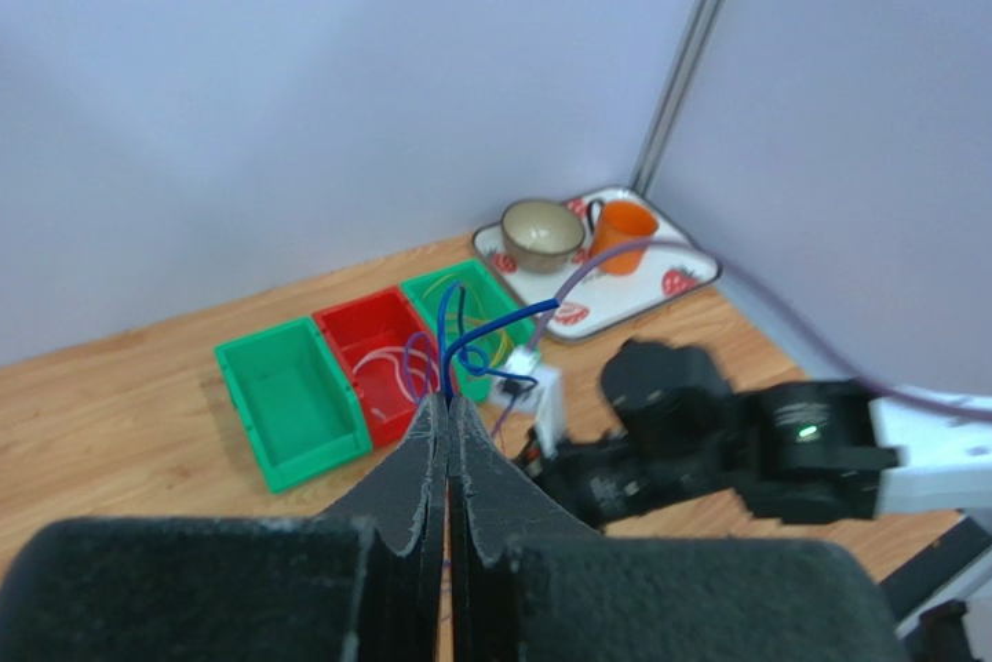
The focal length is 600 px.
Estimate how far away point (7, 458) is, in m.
0.661
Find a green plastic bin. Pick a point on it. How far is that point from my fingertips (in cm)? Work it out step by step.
Where the fingertips would meet: at (448, 409), depth: about 14.9 cm
Green plastic bin: at (291, 392), depth: about 74.8 cm
Forward = object depth - fingertip depth = 74.8 - 14.9 = 59.9 cm
Right of the fingertips: about -20.3 cm
Down from the fingertips: about 5.2 cm
Straight-line distance = sqrt(forward^2 + right^2 + down^2) = sqrt(59.9^2 + (-20.3)^2 + 5.2^2) = 63.5 cm
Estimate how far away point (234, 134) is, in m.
0.674
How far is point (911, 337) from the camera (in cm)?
76.1
